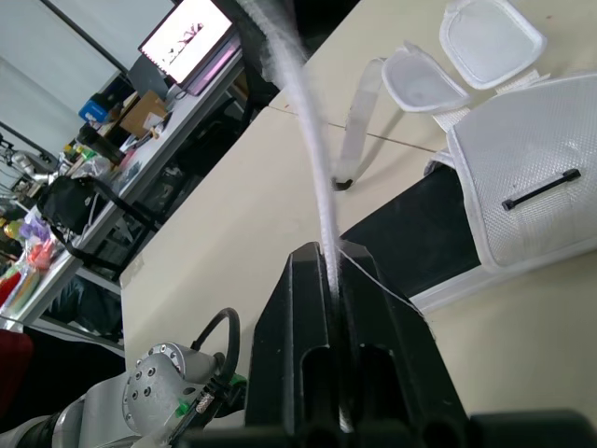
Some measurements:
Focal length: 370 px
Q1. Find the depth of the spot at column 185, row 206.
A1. 0.657 m

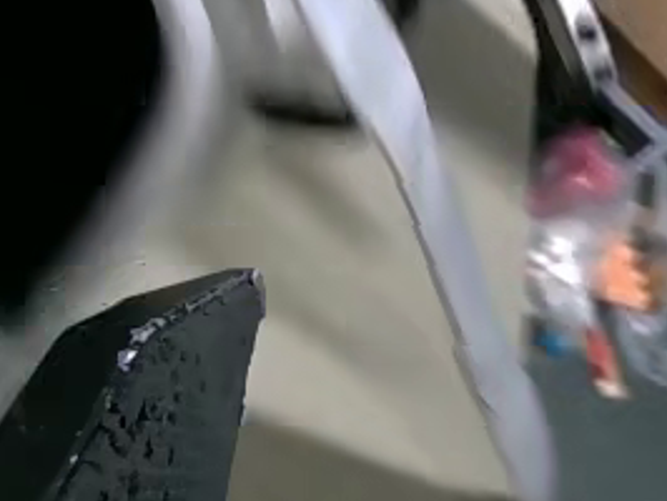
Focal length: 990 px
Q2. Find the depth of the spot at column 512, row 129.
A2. 0.304 m

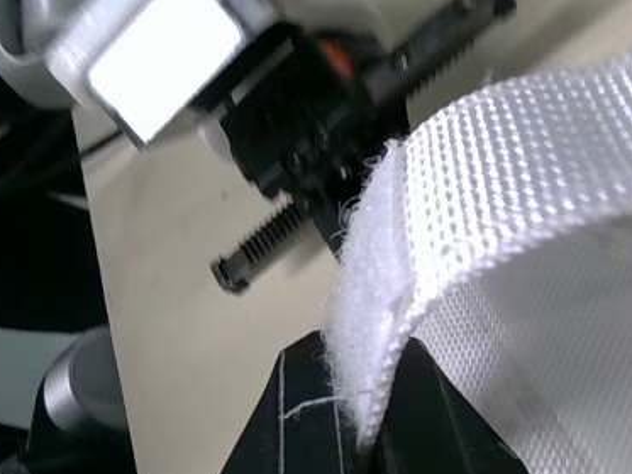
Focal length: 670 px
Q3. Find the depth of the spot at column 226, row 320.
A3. 0.263 m

